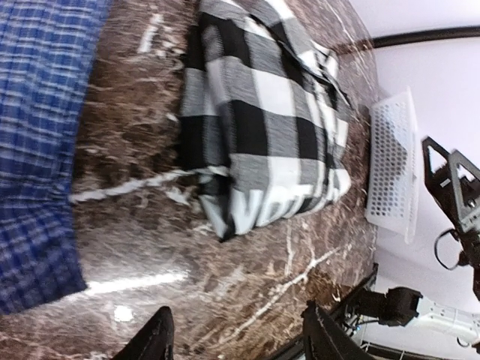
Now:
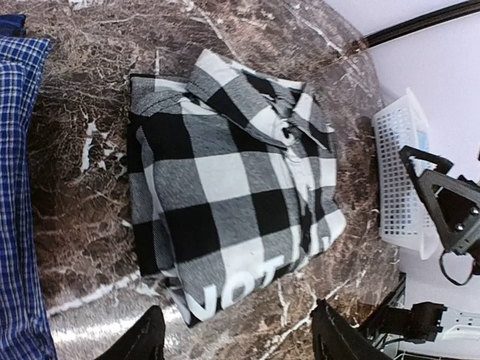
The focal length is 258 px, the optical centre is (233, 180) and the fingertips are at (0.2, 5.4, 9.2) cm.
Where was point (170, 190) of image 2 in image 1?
[236, 84]
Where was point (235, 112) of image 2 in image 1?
[288, 44]
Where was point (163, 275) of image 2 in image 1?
[209, 171]
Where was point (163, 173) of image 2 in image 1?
[232, 67]
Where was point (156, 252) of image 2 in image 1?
[205, 146]
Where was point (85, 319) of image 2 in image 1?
[102, 218]
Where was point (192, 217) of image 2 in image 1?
[252, 115]
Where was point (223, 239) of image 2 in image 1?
[271, 147]
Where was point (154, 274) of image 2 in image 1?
[199, 169]
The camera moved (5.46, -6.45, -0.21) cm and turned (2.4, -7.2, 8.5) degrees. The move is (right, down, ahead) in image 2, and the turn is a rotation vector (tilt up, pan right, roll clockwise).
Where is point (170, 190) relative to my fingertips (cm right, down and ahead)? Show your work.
In image 1: (236, 84)
Lens distortion: small
Corrected for the turn = (236, 84) rotated by (-2.4, 7.2, -8.5) degrees = (255, 94)
Shift in y = 94 - 190 = -96 px
Pixels from centre = 94 - 180 = -86 px
Depth = (focal length · move down - pixels from centre · move ahead) / shift = (258 · (-6.45) - (-86) · (-0.21)) / (-96) = (-1664.1 - 18.06) / (-96) = -1682.16 / (-96) = 17.5 cm
Right of the camera = (x - centre x) · depth / focal length = (170 - 233) · 17.5 / 258 = -4.3 cm
Down from the camera = (y - centre y) · depth / focal length = (190 - 180) · 17.5 / 258 = 0.7 cm
From the fingertips = (right, down, depth) - fingertips = (-4.3, 0.7, 17.5) - (0.2, 5.4, 9.2) = (-4.5, -4.7, 8.3) cm
Between the fingers? no
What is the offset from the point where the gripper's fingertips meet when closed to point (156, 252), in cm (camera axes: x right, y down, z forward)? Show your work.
In image 1: (205, 146)
Lens distortion: small
Corrected for the turn = (205, 146) rotated by (-2.4, 7.2, -8.5) degrees = (234, 159)
Shift in y = 159 - 252 = -93 px
Pixels from centre = 159 - 180 = -21 px
Depth = (focal length · move down - pixels from centre · move ahead) / shift = (258 · (-6.45) - (-21) · (-0.21)) / (-93) = (-1664.1 - 4.41) / (-93) = -1668.51 / (-93) = 17.9 cm
Right of the camera ≈ -5.6 cm
Down from the camera ≈ 5.2 cm
From the fingertips = (right, down, depth) - fingertips = (-5.6, 5.2, 17.9) - (0.2, 5.4, 9.2) = (-5.8, -0.2, 8.7) cm
Between the fingers? no
